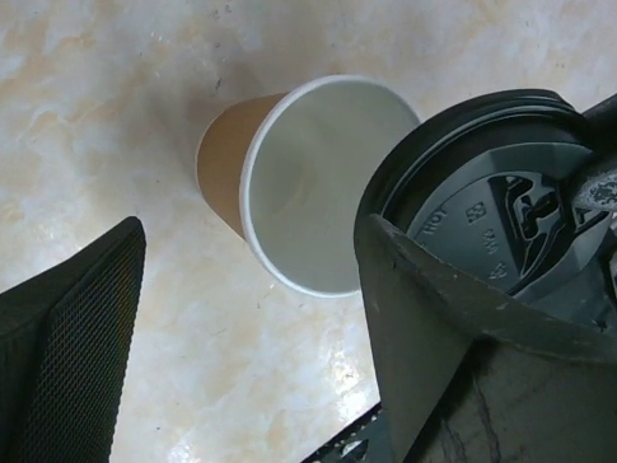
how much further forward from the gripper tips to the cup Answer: 4.3 inches
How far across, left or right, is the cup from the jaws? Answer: Right 0.9 inches
